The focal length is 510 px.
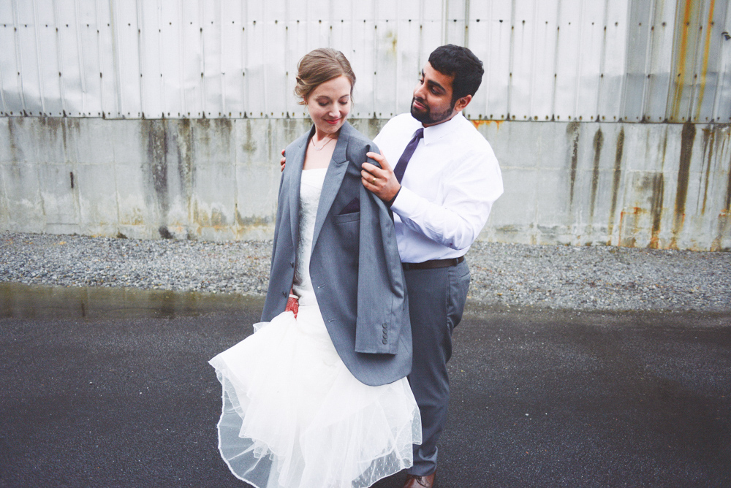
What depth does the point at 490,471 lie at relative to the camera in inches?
109

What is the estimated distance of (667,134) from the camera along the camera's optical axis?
6930 millimetres

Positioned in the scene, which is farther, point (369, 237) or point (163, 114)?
point (163, 114)

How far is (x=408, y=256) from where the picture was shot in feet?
7.86

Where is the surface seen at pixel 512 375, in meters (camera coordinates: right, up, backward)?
(1.11, -0.99, -3.84)

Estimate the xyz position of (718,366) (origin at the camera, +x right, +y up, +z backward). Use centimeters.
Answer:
(278, -96, -400)

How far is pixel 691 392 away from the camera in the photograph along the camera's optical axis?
3604 millimetres

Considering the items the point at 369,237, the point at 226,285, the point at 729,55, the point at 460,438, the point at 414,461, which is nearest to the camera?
the point at 369,237

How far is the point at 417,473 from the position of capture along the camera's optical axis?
2.56 metres

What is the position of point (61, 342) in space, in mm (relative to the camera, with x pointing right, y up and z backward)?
(-2539, -822, -4250)

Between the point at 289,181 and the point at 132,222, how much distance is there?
611cm

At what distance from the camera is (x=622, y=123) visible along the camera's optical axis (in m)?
6.93

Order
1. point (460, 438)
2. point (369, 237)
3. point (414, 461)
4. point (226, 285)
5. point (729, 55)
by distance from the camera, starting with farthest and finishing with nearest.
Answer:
point (729, 55)
point (226, 285)
point (460, 438)
point (414, 461)
point (369, 237)

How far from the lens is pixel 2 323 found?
15.0 feet

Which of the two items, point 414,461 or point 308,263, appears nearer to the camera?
point 308,263

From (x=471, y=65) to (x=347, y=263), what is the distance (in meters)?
1.04

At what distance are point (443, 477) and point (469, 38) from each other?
5908 mm

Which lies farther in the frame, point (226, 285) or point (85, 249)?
point (85, 249)

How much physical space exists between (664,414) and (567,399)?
592 millimetres

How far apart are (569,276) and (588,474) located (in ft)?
11.9

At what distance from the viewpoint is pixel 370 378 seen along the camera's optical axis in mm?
2006

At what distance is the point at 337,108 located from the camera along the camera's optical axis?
2.00 m

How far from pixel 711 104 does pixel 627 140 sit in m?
1.19
